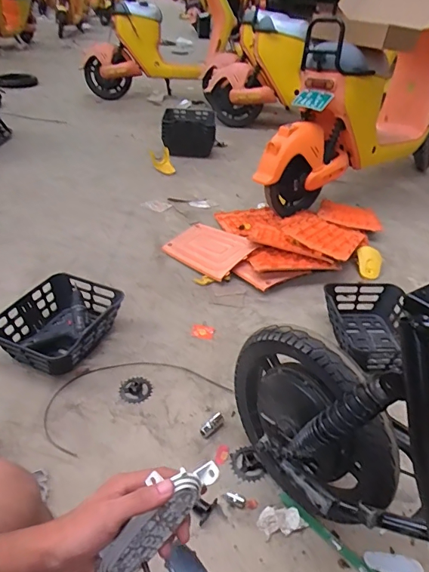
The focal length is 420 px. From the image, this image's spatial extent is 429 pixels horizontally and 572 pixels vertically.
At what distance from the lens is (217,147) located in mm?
2763

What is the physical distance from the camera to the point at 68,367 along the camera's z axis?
1166 mm

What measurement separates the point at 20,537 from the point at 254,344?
0.558 metres

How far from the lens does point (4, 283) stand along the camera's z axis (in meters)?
1.421

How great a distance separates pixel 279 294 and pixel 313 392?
2.486 feet

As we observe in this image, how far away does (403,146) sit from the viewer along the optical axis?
84.83 inches

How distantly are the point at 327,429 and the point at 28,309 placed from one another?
984 mm

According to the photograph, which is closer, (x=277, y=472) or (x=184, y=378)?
(x=277, y=472)

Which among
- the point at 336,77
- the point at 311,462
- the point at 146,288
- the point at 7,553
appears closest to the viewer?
the point at 7,553

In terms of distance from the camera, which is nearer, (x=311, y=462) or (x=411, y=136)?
(x=311, y=462)

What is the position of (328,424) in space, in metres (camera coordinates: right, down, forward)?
(0.169, 0.206, 0.629)

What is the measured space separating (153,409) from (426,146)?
2.109m

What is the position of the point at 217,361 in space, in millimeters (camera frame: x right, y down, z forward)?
(8, 221, 1244)

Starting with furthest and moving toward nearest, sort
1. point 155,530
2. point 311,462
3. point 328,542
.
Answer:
point 328,542 > point 311,462 > point 155,530

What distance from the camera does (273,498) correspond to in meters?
0.917

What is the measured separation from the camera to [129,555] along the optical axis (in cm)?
39.6

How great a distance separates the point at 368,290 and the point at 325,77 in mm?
923

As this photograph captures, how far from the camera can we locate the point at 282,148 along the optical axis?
1.720 meters

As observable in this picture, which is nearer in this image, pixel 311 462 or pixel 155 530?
pixel 155 530

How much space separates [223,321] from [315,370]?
0.634 meters

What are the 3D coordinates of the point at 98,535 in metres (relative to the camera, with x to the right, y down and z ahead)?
(-0.098, 0.210, 0.356)

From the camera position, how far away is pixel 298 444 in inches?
27.04

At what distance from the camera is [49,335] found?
4.017 ft
